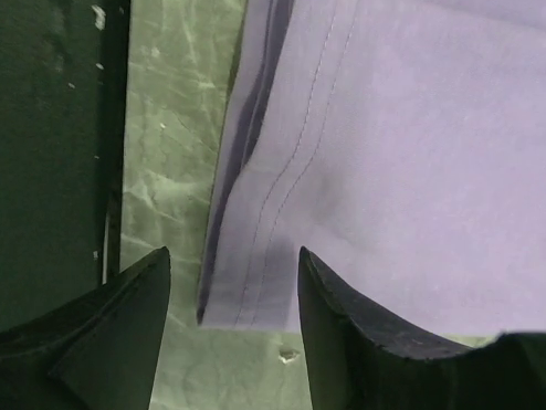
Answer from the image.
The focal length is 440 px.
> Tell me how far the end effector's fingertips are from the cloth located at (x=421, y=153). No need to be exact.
79 mm
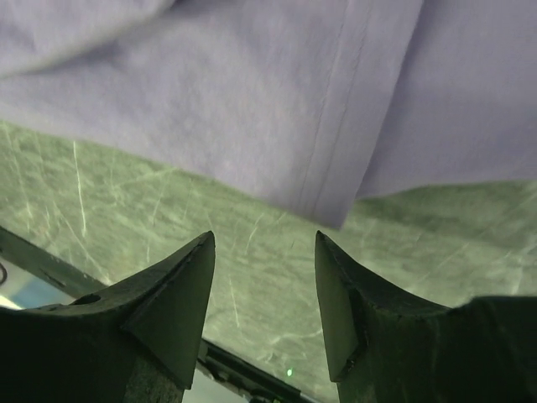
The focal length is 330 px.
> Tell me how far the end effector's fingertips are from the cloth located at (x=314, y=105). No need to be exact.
67 mm
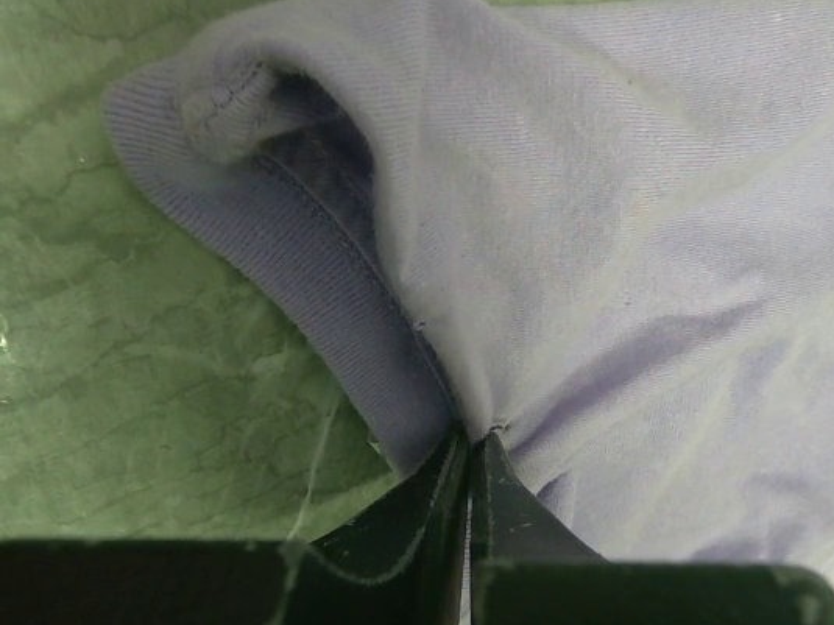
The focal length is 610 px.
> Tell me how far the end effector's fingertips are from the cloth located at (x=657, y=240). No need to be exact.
68 mm
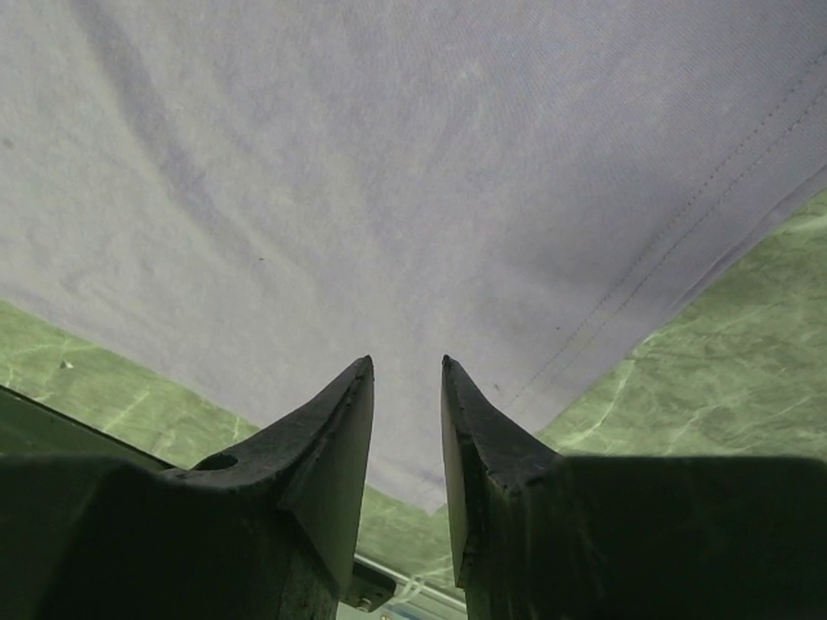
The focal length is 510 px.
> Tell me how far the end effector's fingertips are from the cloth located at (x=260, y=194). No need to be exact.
95 mm
